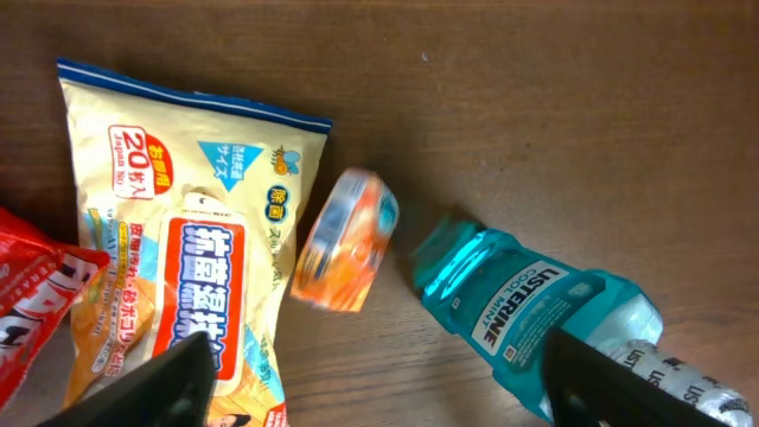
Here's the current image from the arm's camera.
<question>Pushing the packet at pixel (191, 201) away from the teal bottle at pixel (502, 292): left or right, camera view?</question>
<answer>Left</answer>
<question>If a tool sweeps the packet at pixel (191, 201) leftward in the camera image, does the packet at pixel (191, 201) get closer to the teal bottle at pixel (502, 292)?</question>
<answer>No</answer>
